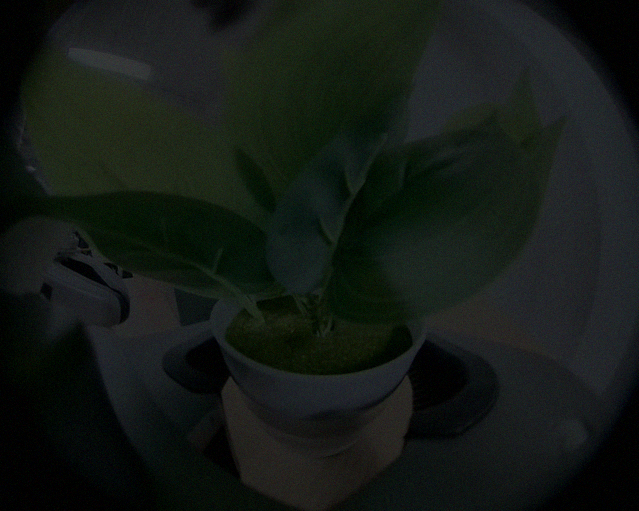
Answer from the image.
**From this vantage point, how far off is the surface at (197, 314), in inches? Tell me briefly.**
Along the camera's viewing axis, the surface at (197, 314) is 7.3 inches out.

